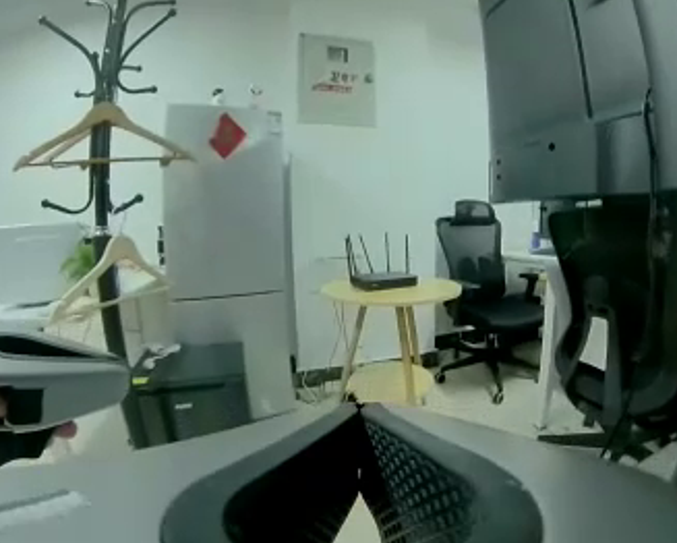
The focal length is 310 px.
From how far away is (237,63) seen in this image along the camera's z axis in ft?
5.55

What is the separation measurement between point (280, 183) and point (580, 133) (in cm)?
121.3

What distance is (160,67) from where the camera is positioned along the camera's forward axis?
160.2cm

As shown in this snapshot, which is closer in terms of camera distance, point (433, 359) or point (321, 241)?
point (321, 241)

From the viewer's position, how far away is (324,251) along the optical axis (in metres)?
1.80

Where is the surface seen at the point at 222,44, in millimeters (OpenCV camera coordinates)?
(-760, -1427, 1656)

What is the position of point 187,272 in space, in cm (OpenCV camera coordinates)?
(-64.1, 0.9, 126.4)

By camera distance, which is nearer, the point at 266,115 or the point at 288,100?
the point at 266,115

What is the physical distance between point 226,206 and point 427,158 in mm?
1273

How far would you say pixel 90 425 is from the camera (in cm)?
136.7

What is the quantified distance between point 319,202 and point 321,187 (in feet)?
0.28

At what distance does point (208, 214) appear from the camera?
4.155ft

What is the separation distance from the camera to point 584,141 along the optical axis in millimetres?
336

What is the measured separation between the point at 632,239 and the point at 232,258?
145.5 cm

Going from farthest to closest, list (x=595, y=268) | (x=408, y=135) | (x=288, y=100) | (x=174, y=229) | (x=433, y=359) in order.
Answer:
(x=433, y=359)
(x=408, y=135)
(x=288, y=100)
(x=174, y=229)
(x=595, y=268)

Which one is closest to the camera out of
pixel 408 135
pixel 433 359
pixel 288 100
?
pixel 288 100

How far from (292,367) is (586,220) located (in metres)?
1.65

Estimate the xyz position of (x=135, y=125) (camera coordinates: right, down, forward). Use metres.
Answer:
(-0.519, -0.361, 0.673)

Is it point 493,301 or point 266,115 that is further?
point 493,301

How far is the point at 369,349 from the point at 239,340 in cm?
87.9

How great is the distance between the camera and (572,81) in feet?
1.16

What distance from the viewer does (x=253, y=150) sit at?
1.30 metres

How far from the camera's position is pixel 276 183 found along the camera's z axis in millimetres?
1365
